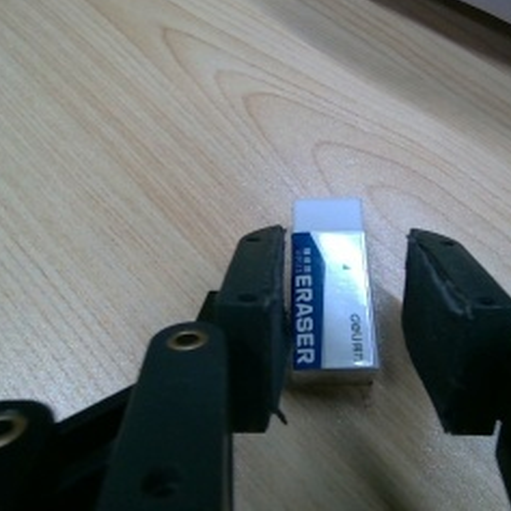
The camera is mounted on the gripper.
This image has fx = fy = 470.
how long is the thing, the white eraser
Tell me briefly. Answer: Estimated 1.5 inches.
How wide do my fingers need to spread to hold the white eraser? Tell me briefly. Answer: That'd be about 0.6 inches.
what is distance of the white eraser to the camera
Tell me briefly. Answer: Approximately 3.5 inches.
